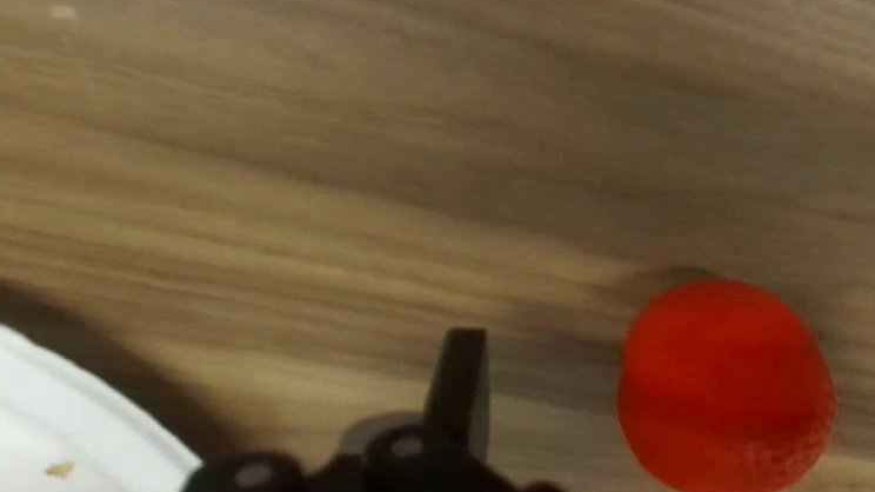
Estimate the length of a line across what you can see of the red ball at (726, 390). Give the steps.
Real size ≈ 4.2 cm
Edge pixels: (622, 376), (836, 405)
Apparent size = sqrt((836 - 622)^2 + (405 - 376)^2) = 216 px
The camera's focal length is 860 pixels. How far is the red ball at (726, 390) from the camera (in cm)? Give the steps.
Distance from the camera = focal length * real size / apparent size = 860 * 4.2 / 216 = 16.7 cm
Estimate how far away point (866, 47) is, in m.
0.18
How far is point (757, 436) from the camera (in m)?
0.16
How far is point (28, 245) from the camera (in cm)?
18.5
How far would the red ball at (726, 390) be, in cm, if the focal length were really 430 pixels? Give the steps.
Distance from the camera = focal length * real size / apparent size = 430 * 4.2 / 216 = 8.4 cm
